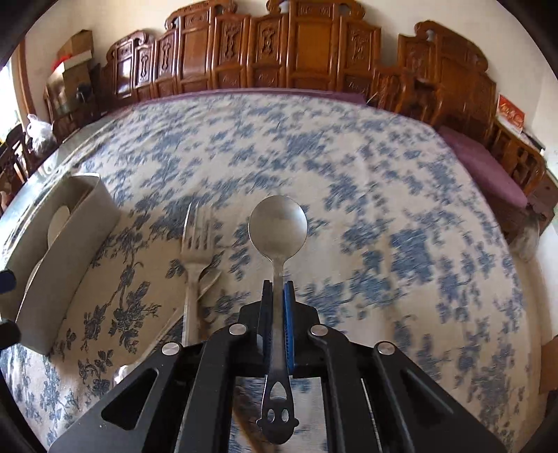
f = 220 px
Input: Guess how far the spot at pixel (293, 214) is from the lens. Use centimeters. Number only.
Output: 15.6
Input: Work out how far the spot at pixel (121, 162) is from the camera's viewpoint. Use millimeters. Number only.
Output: 288
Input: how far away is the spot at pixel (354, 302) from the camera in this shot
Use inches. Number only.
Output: 5.7
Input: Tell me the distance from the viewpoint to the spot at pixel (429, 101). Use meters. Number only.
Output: 0.490
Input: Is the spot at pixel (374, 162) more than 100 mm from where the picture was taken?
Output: yes
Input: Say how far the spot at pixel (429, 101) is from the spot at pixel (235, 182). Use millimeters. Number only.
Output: 745
